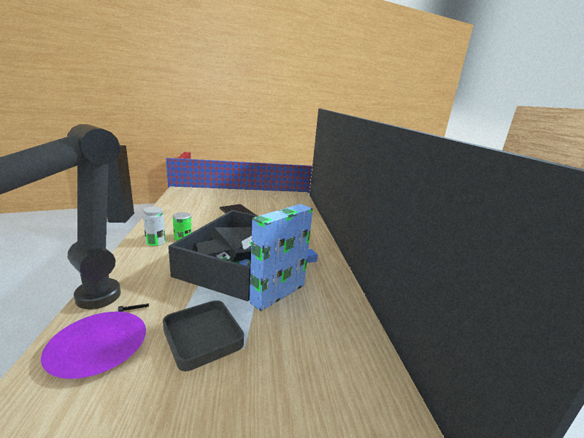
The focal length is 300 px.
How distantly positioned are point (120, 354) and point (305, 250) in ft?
1.876

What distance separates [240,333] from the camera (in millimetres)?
798

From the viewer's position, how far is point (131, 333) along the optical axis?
79.4cm

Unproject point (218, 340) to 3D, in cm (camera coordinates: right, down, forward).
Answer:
(-19.2, 31.8, 79.8)

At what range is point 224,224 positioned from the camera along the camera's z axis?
129.7cm

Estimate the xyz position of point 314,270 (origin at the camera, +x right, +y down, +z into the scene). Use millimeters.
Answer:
(88, 198, 1171)

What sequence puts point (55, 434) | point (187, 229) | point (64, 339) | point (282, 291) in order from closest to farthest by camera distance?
point (55, 434) < point (64, 339) < point (282, 291) < point (187, 229)

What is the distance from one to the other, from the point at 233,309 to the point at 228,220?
492mm

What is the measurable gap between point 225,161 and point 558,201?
179.1 centimetres

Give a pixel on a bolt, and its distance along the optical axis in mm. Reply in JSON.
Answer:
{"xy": [132, 307], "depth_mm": 879}

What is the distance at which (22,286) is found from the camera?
1987 mm

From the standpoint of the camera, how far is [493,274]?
52.5 cm

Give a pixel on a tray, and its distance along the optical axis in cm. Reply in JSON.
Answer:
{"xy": [202, 334], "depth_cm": 81.2}

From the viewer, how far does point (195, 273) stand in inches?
39.48

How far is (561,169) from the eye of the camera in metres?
0.415

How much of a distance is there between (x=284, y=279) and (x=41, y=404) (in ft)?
2.029

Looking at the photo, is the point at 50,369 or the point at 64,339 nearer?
the point at 50,369

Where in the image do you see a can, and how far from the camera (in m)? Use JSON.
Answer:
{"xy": [182, 225], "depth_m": 1.270}

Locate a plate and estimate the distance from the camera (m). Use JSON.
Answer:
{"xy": [93, 344], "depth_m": 0.755}

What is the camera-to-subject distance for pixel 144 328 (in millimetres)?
805

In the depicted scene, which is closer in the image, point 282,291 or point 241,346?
point 241,346
